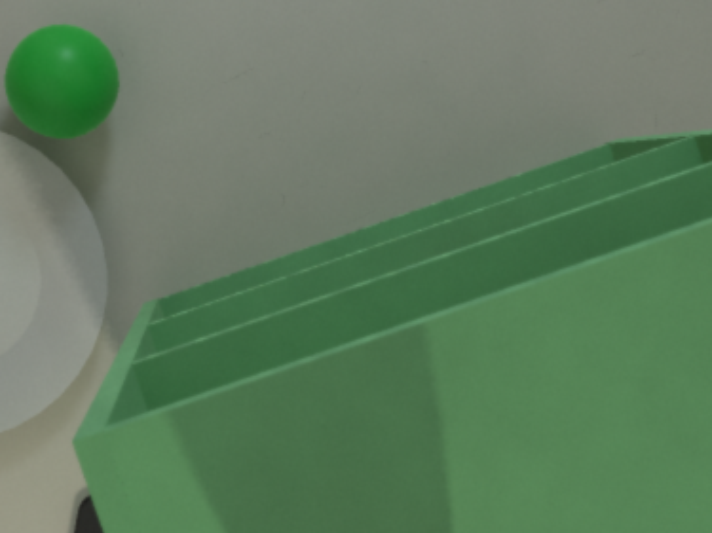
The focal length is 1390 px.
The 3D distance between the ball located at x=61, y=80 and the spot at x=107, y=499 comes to 416 millimetres.
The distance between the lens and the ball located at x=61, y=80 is 768 millimetres.
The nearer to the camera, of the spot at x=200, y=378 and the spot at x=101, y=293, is the spot at x=200, y=378.
